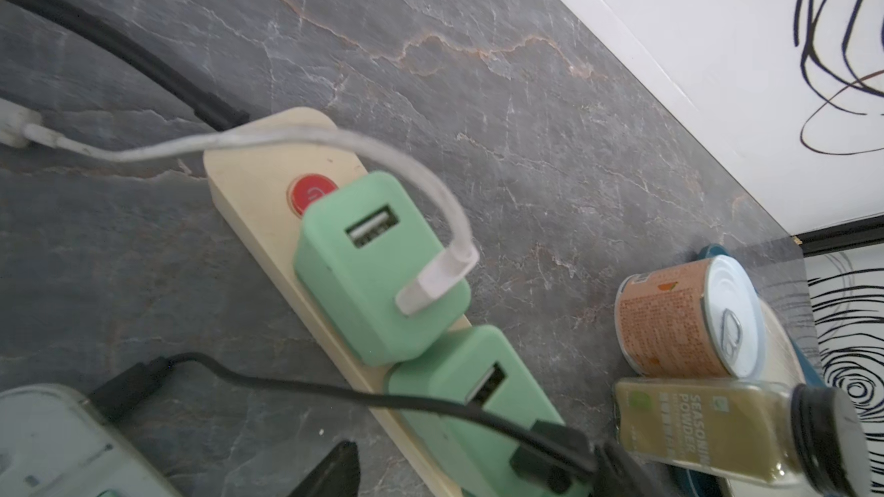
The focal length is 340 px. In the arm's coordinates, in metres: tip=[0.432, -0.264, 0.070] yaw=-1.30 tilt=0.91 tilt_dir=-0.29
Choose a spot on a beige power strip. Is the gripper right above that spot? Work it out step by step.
Beige power strip: pixel (251, 176)
Going straight down, the gripper lands at: (408, 424)
Offset right in the image ≈ -0.064 m
Offset up in the image ≈ 0.077 m
Image right, in the arm's axes = (cos(yaw), sin(yaw)) = (cos(-1.30), sin(-1.30)) = (0.267, -0.964)
Image up, in the arm's axes = (-sin(yaw), cos(yaw)) = (0.964, 0.267)
Move = offset right × image right + offset up × image up = -0.064 × (0.267, -0.964) + 0.077 × (0.964, 0.267) = (0.057, 0.082) m
Target = tip + move = (0.432, -0.264) + (0.057, 0.082) = (0.489, -0.182) m
Length of the move = √(0.057² + 0.082²) = 0.100 m
Lined up (within 0.02 m)? 0.100 ≥ 0.02, so no
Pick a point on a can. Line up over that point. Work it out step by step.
Can: pixel (688, 317)
Going straight down, the gripper lands at: (408, 424)
Offset right in the image ≈ 0.159 m
Offset up in the image ≈ 0.045 m
Image right, in the arm's axes = (cos(yaw), sin(yaw)) = (cos(-1.30), sin(-1.30)) = (0.267, -0.964)
Image up, in the arm's axes = (-sin(yaw), cos(yaw)) = (0.964, 0.267)
Move = offset right × image right + offset up × image up = 0.159 × (0.267, -0.964) + 0.045 × (0.964, 0.267) = (0.086, -0.141) m
Target = tip + move = (0.432, -0.264) + (0.086, -0.141) = (0.518, -0.405) m
Length of the move = √(0.086² + (-0.141)²) = 0.165 m
Lined up already (within 0.02 m)? 0.165 ≥ 0.02, so no
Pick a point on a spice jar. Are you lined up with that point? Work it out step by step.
Spice jar: pixel (762, 432)
Going straight down, the gripper lands at: (408, 424)
Offset right in the image ≈ 0.144 m
Offset up in the image ≈ -0.008 m
Image right, in the arm's axes = (cos(yaw), sin(yaw)) = (cos(-1.30), sin(-1.30)) = (0.267, -0.964)
Image up, in the arm's axes = (-sin(yaw), cos(yaw)) = (0.964, 0.267)
Move = offset right × image right + offset up × image up = 0.144 × (0.267, -0.964) + (-0.008) × (0.964, 0.267) = (0.031, -0.141) m
Target = tip + move = (0.432, -0.264) + (0.031, -0.141) = (0.463, -0.405) m
Length of the move = √(0.031² + (-0.141)²) = 0.144 m
Lined up (within 0.02 m)? 0.144 ≥ 0.02, so no
